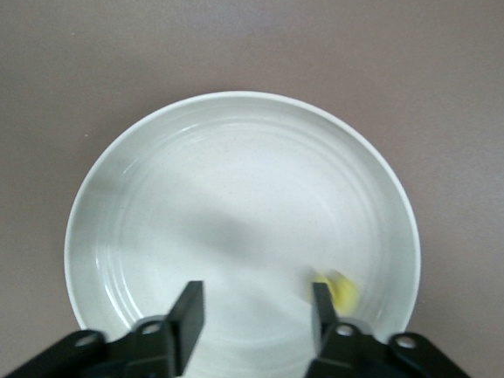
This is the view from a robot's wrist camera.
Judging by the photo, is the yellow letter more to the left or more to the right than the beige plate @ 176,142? Right
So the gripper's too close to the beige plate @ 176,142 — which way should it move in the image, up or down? Down
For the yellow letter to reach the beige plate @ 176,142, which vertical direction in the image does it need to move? Up
